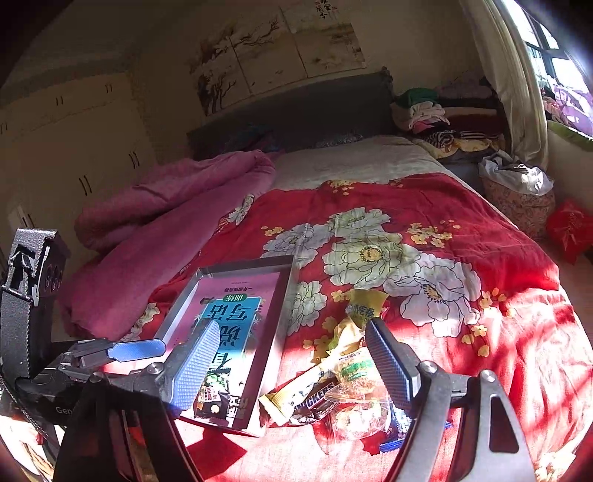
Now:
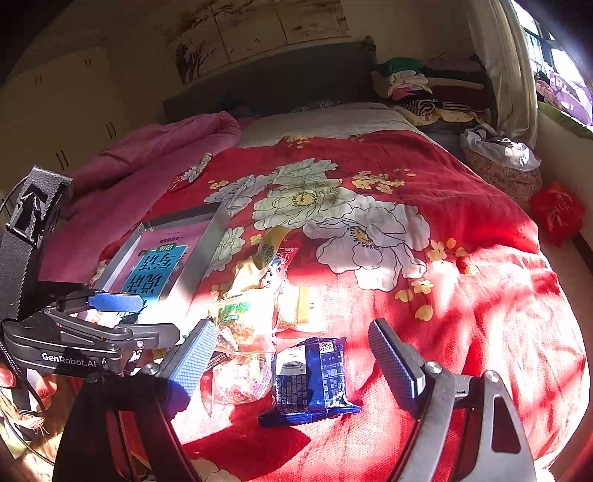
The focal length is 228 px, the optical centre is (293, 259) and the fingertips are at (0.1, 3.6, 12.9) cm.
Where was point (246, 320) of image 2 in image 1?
[369, 374]
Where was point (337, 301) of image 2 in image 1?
[421, 349]
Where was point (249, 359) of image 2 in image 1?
[371, 403]
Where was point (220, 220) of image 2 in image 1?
[294, 274]
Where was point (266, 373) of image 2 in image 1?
[387, 412]
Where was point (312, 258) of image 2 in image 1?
[397, 314]
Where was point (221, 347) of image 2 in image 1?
[342, 397]
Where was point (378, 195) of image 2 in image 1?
[436, 251]
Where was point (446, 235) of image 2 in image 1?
[492, 285]
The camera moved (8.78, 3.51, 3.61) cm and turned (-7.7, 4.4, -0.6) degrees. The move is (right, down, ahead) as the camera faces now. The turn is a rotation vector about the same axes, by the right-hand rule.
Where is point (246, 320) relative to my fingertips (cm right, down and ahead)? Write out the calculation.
In image 1: (369, 374)
Lens distortion: too large to triangulate
Depth ~ 15.6 cm
Right of the camera ~ -3.4 cm
Down from the camera ~ 4.3 cm
From the fingertips = (right, down, depth) - fingertips = (-3.4, 4.3, 15.6) - (0.1, 3.6, 12.9) = (-3.5, 0.7, 2.7) cm
If I closed now, would that point be between the fingertips? no
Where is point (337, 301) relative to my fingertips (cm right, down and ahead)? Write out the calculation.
In image 1: (421, 349)
Lens distortion: too large to triangulate
Depth ~ 20.3 cm
Right of the camera ~ 4.0 cm
Down from the camera ~ 3.9 cm
From the fingertips = (right, down, depth) - fingertips = (4.0, 3.9, 20.3) - (0.1, 3.6, 12.9) = (3.9, 0.3, 7.4) cm
If I closed now, would that point be between the fingertips? no
